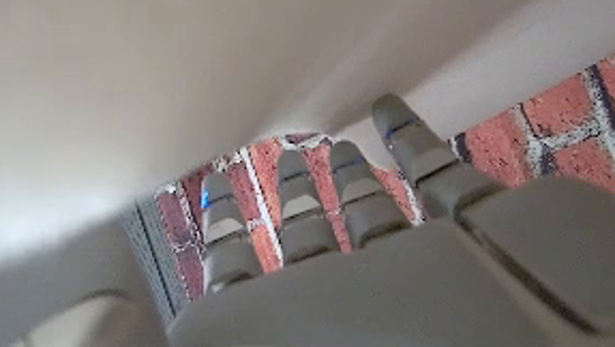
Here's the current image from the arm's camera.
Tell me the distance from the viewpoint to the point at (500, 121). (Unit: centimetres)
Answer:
approximately 55.1 centimetres
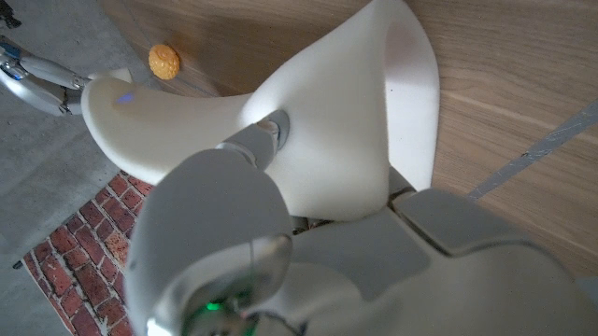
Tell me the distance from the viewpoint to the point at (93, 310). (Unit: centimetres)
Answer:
approximately 70.6 centimetres
